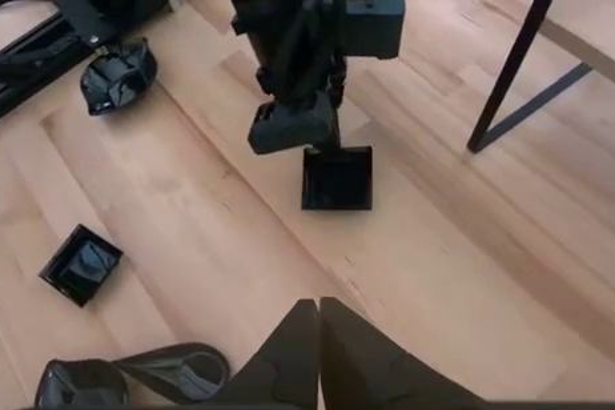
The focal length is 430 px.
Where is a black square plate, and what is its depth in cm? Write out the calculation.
Position in the image: (77, 270)
Endpoints: (61, 291), (101, 238)
Span in pixels = √((101 - 61)² + (291 - 238)²) = 66 px
Real span ≈ 6.0 cm
Distance from the camera = focal length × real span / span in pixels = 430 × 6.0 / 66 = 39.1 cm
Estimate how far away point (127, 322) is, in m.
0.390
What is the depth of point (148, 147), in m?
0.461
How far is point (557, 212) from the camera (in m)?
0.364
